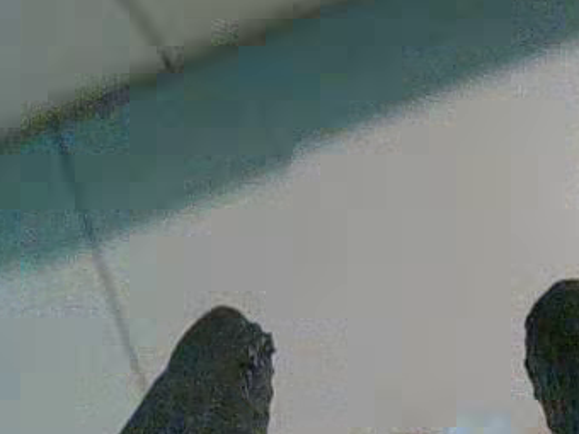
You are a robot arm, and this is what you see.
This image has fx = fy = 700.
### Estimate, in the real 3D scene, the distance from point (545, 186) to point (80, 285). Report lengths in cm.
About 44.8 centimetres

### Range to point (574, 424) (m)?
About 0.080 metres

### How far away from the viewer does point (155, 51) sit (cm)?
About 62.6 centimetres

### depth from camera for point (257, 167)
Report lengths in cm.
About 66.5 centimetres

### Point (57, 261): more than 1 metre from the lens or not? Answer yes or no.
No

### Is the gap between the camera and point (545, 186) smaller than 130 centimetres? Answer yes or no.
Yes

